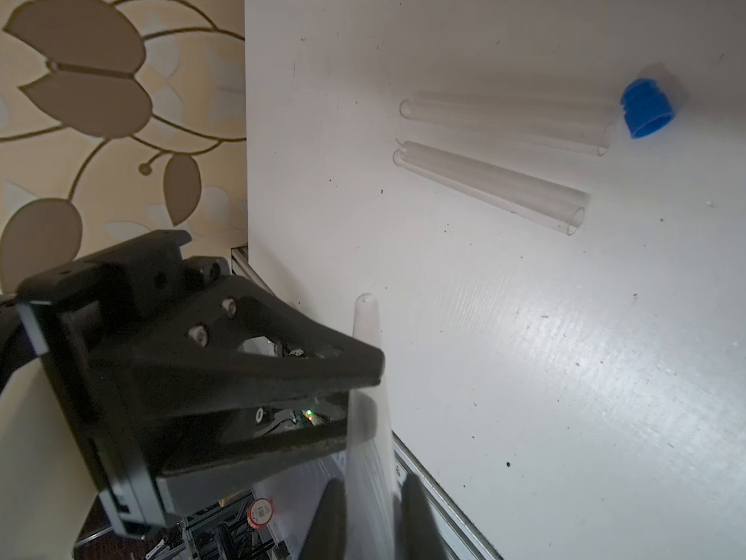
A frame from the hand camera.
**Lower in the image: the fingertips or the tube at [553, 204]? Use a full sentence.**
In the image, the fingertips appear lower than the tube at [553, 204].

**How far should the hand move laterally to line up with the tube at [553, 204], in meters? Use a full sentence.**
To line the gripper up with the tube at [553, 204], it needs to move 0.11 m to the right.

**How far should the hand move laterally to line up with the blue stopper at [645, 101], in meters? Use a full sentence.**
To line the gripper up with the blue stopper at [645, 101], it needs to move 0.12 m to the right.

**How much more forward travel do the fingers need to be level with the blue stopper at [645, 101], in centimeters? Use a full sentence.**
Measured along the approach axis, the fingertips are short of the blue stopper at [645, 101] by 11 cm.

